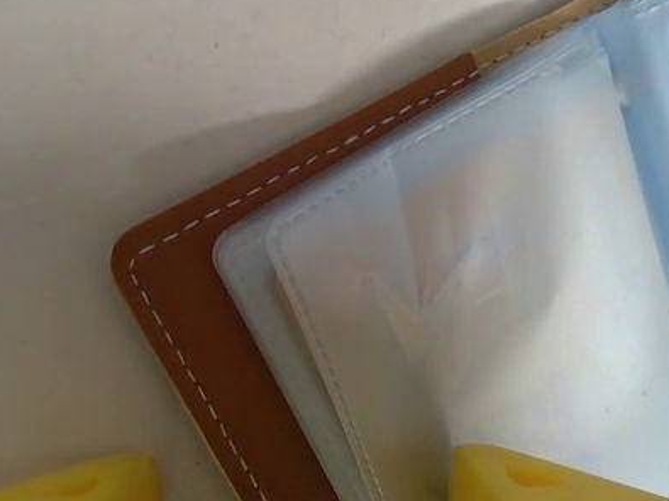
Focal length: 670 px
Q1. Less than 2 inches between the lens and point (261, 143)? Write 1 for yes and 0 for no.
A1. 0

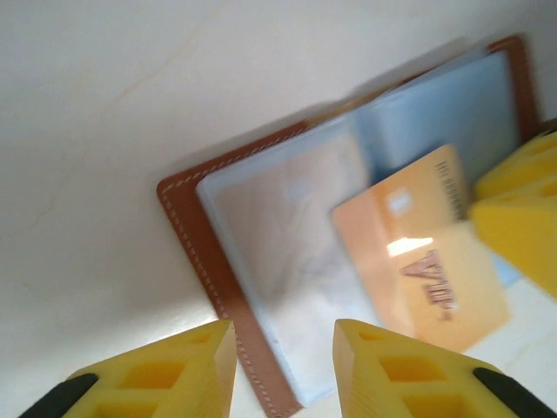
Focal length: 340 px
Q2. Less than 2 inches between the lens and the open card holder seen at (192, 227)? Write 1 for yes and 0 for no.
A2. 0

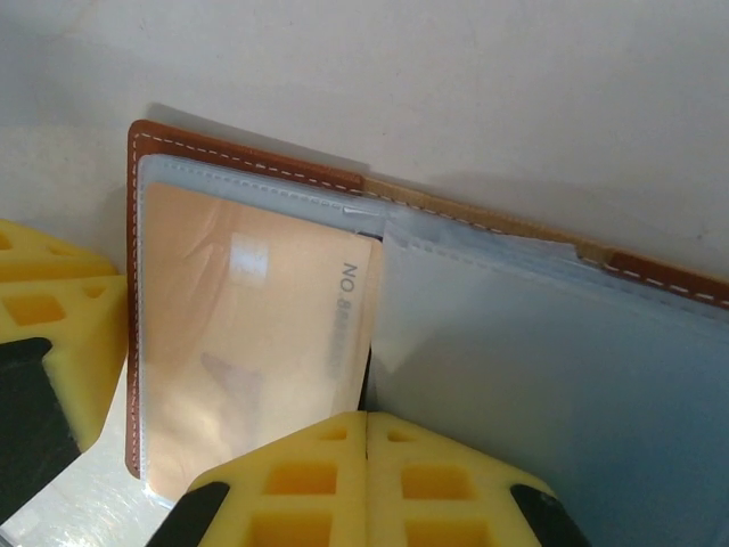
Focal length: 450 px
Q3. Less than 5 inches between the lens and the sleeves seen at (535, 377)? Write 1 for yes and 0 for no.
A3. 1

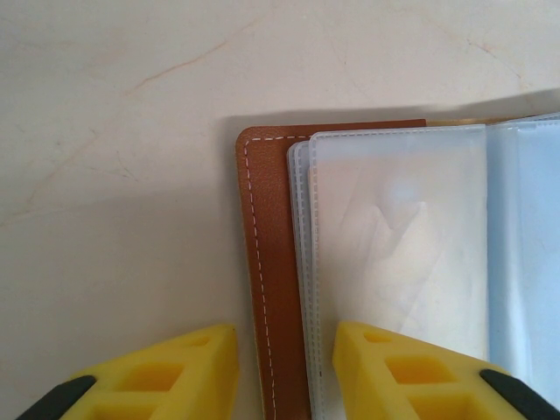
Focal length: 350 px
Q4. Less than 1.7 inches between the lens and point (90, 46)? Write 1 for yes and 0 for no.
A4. 0

